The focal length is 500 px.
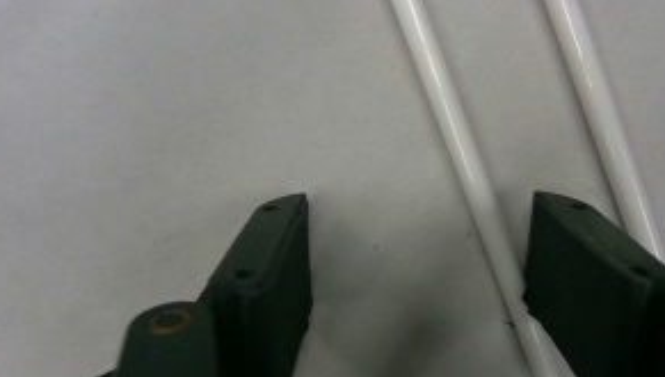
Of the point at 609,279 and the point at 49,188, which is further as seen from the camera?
the point at 49,188

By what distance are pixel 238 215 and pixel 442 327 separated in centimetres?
5.2

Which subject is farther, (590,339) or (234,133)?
(234,133)

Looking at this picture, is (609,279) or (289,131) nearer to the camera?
(609,279)

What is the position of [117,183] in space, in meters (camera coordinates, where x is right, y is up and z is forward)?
(-0.047, 0.001, 0.115)

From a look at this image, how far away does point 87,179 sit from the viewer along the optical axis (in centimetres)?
11.5

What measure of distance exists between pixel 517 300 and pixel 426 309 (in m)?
0.021

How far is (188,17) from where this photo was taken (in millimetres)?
114

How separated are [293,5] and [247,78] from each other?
1.9 cm

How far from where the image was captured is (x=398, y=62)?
0.110 meters

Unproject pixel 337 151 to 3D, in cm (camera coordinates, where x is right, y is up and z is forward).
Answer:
(0.1, 0.8, 11.1)

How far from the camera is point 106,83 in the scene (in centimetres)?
11.5

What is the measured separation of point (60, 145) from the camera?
4.57 inches

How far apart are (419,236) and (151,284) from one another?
60 millimetres

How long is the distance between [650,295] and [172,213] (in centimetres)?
9.4

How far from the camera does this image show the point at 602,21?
10.7 cm

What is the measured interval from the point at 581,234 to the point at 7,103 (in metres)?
0.122

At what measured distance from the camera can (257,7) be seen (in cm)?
11.3

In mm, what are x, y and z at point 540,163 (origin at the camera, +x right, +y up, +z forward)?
(47, 6, 107)

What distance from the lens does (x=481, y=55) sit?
109 millimetres

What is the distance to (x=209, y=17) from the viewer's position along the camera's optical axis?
0.374 feet
